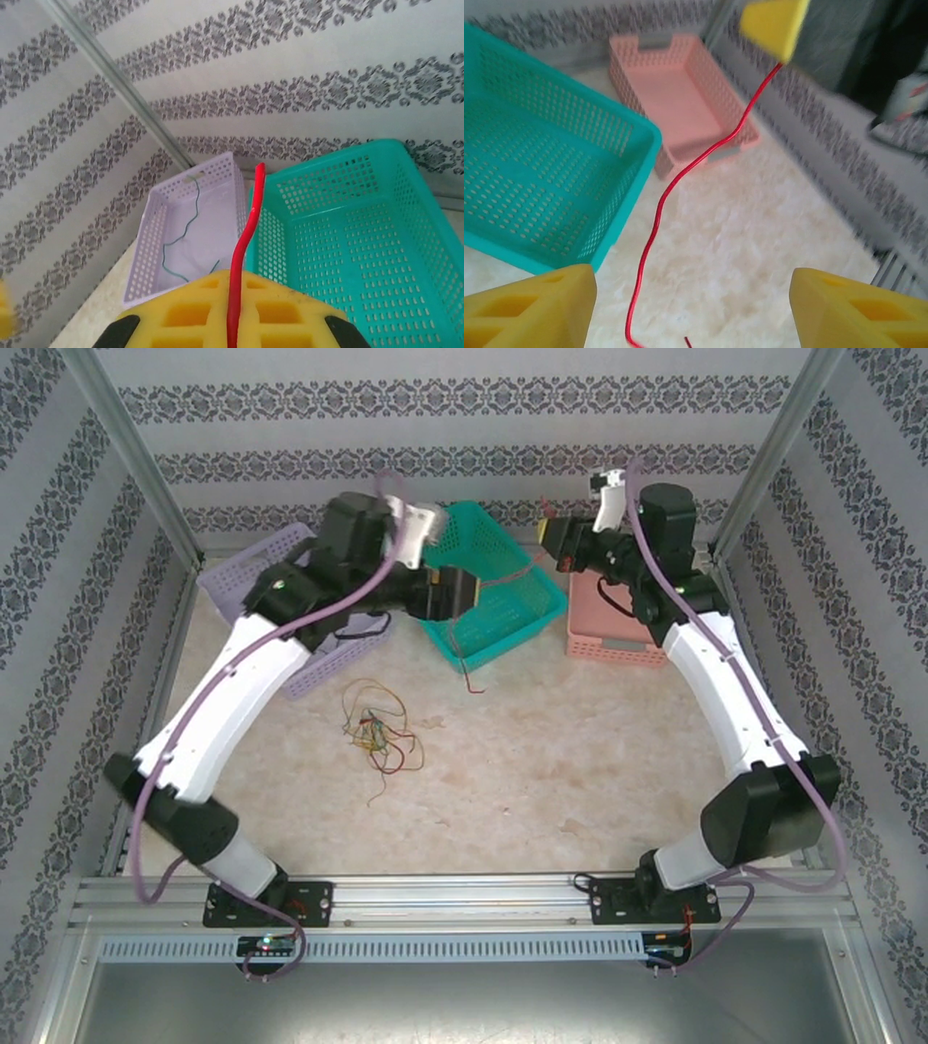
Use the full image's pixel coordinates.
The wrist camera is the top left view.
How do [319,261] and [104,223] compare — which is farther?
[104,223]

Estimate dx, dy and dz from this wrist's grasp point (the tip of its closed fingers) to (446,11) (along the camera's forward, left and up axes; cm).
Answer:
(20.5, -22.5, 20.9)

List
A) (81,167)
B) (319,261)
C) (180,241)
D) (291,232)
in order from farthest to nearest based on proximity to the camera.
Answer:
(81,167) → (180,241) → (291,232) → (319,261)

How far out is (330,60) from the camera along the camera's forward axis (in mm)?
411

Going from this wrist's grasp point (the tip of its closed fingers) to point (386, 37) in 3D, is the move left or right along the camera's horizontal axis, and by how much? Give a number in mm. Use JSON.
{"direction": "right", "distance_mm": 190}

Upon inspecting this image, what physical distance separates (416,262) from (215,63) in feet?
1.550

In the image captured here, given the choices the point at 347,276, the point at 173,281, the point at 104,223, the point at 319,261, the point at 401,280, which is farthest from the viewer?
the point at 104,223

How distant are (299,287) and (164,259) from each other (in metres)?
0.344

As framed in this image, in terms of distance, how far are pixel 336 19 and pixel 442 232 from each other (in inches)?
11.42

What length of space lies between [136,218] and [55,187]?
24.3 centimetres

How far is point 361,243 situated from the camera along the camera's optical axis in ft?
1.531

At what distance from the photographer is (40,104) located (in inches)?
26.02

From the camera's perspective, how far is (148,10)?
21.07 inches

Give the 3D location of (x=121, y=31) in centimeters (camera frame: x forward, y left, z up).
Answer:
(62.8, 24.6, 32.3)

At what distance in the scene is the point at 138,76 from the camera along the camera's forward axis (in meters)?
0.734

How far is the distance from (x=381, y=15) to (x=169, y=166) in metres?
0.724

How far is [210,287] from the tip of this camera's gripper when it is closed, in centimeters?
1.6

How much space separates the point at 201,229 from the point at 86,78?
1.584ft

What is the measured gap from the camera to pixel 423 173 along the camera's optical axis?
46.9cm

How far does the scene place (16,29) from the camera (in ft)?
2.014

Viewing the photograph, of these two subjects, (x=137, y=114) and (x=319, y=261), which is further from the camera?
(x=137, y=114)

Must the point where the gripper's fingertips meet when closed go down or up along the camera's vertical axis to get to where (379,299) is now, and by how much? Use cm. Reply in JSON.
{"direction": "down", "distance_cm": 13.7}

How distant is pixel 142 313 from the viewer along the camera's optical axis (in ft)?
0.213

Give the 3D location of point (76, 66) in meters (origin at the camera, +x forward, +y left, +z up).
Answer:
(0.704, 0.388, 0.276)

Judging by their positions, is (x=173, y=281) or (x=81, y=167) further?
(x=81, y=167)

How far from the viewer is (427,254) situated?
37.6 centimetres

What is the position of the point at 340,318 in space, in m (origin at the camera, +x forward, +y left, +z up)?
(0.063, -0.024, -0.031)
